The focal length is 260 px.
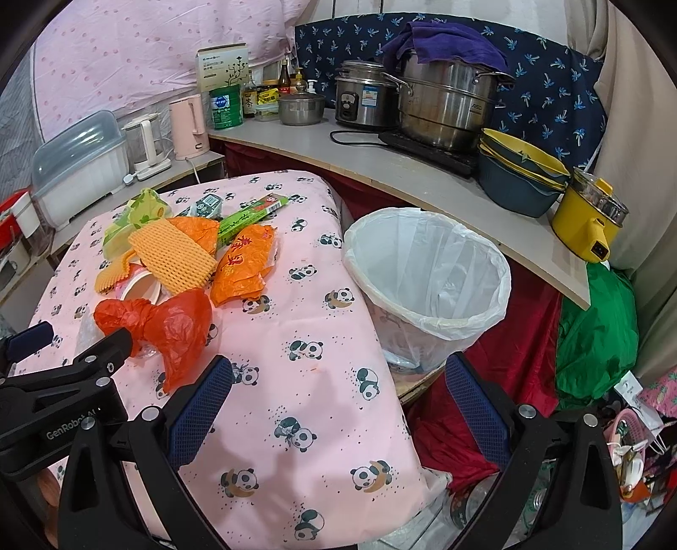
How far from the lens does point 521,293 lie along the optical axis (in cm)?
47.9

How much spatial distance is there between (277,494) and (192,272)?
259mm

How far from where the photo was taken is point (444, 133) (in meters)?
0.552

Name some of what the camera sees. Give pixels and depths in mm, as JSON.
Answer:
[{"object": "counter", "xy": [423, 169], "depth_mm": 571}, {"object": "white liner", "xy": [427, 271], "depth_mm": 502}, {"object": "red bag", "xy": [169, 326], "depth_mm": 213}]

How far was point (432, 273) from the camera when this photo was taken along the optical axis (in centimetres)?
49.8

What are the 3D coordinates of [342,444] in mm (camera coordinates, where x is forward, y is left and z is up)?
(200, -2, -140)

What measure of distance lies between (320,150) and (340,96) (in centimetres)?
32.1

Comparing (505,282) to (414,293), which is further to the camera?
(414,293)

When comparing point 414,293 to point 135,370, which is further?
point 414,293

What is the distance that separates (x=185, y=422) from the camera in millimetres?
66

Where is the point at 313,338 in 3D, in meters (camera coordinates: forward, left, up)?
(0.276, 0.029, -0.058)

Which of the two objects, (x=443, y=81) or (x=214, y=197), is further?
(x=443, y=81)

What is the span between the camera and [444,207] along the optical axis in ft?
1.460

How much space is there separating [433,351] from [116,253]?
51.2 centimetres

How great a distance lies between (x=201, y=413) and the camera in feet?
0.256

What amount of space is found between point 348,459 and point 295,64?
1605 mm

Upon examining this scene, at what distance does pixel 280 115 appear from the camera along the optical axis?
815 millimetres

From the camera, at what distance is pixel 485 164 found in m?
0.477
